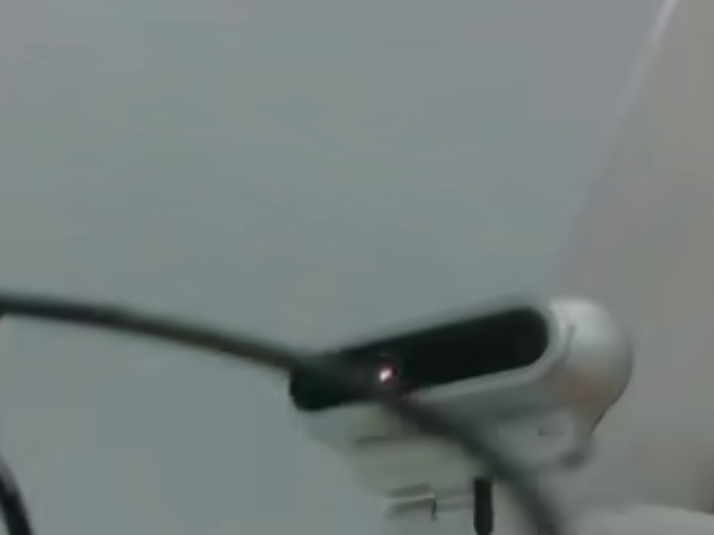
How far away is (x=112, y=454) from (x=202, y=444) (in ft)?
0.15

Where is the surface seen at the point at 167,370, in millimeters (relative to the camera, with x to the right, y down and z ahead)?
(-96, 52, 762)

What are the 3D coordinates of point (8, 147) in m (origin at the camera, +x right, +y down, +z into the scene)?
(-0.181, -0.063, 0.780)

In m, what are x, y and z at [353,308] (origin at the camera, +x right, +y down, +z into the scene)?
(-0.002, 0.020, 0.761)

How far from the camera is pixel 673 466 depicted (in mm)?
1748

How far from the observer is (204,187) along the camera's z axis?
30.39 inches

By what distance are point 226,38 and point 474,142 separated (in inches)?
5.37

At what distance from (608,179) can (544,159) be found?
37 millimetres

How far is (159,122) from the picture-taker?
777 mm

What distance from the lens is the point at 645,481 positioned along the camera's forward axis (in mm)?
1708

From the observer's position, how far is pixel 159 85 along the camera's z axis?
0.78 metres

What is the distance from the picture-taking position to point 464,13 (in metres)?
0.78

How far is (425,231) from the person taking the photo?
0.76 metres

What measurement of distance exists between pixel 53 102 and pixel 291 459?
0.22m

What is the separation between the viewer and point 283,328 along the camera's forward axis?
76.2cm

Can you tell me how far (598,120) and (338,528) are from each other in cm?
23.9

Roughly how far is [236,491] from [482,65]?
0.24m

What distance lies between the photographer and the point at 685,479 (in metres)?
1.78
